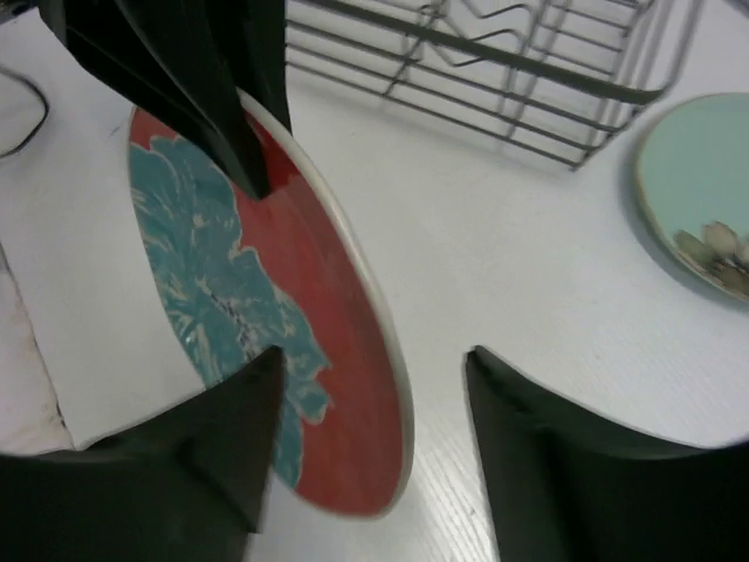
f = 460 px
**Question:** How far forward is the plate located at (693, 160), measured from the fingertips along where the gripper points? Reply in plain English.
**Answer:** The along-axis distance from the fingertips to the plate located at (693, 160) works out to 0.245 meters.

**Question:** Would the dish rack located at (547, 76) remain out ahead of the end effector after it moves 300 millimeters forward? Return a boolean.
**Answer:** false

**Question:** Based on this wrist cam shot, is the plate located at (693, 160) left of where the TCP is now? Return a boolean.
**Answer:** false

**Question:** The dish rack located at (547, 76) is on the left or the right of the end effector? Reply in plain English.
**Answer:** The lateral correction needed for the dish rack located at (547, 76) is to the right.

